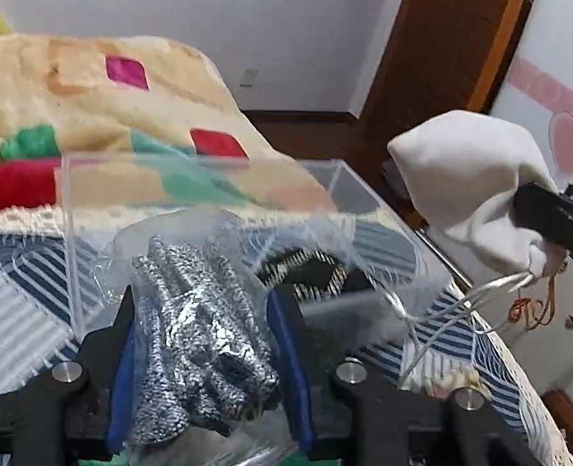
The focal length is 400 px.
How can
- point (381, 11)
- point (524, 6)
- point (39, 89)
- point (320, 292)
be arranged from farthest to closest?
point (381, 11) → point (524, 6) → point (39, 89) → point (320, 292)

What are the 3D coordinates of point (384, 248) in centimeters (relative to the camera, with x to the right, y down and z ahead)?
(8.5, 1.4, 34.1)

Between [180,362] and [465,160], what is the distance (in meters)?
0.128

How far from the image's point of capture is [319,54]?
80.77 inches

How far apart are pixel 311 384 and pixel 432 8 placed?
7.592 ft

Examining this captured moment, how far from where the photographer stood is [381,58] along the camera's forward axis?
220.9 centimetres

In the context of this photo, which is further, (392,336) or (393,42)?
(393,42)

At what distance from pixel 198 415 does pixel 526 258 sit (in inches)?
5.40

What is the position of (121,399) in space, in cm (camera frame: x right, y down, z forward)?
(-3.3, 3.5, 7.3)

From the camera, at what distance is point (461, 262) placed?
1.459 metres

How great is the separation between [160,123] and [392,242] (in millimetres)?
439

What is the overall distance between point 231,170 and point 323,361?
0.267 m

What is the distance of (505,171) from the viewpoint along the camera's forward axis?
0.145m

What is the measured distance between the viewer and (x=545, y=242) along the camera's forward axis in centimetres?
14.8

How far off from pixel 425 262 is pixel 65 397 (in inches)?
11.08

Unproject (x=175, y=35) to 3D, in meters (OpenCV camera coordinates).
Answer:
(-0.447, -0.831, 1.487)

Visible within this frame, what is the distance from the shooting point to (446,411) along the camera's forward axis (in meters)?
0.075

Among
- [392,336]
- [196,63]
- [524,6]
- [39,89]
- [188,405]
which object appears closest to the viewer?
[188,405]

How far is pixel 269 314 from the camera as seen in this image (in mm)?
108

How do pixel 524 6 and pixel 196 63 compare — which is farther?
pixel 524 6

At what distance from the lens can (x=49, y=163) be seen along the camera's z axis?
422mm

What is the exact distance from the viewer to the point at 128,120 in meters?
0.570

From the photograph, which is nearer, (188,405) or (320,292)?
(188,405)
